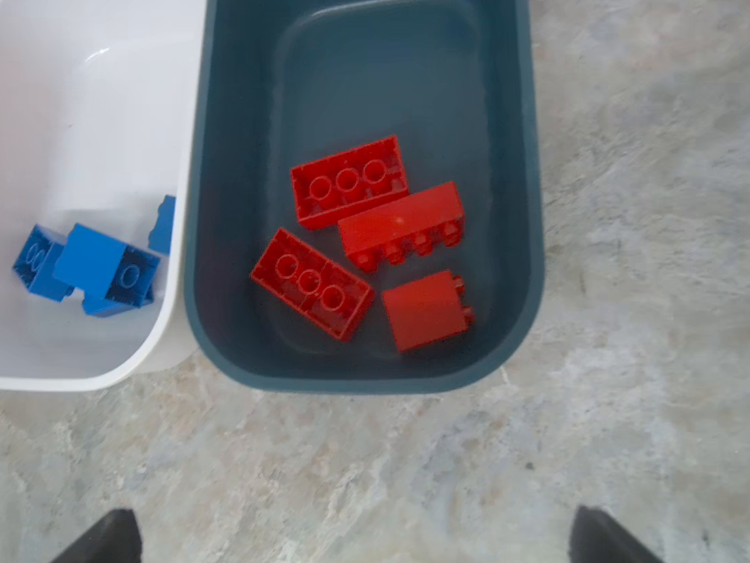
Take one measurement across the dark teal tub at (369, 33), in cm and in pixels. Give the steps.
Physical size ~ 16.3 cm
Edges: (195, 143), (535, 129)
Size in pixels = sqrt((535 - 195)**2 + (143 - 129)**2) = 340 px
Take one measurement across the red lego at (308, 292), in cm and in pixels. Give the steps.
Physical size ~ 3.2 cm
Edges: (296, 310), (330, 260)
Size in pixels = sqrt((330 - 296)**2 + (310 - 260)**2) = 60 px
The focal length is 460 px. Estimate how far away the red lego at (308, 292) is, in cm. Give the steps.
Depth = focal length * physical size / size in pixels = 460 * 3.2 / 60 = 24.5 cm
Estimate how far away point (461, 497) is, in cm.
23.6
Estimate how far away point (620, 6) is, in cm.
26.8
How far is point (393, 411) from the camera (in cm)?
25.2
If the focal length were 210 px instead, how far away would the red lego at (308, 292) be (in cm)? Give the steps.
Depth = focal length * physical size / size in pixels = 210 * 3.2 / 60 = 11.2 cm
